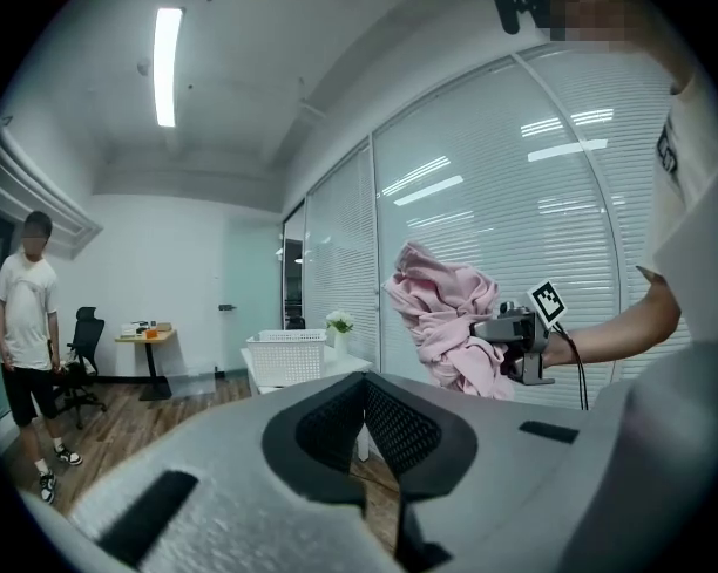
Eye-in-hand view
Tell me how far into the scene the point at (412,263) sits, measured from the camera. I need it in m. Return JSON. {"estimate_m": 0.25}
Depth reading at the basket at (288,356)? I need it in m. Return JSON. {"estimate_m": 0.71}
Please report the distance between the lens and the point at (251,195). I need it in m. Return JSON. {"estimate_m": 2.40}
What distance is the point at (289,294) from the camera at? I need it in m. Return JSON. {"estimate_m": 2.68}
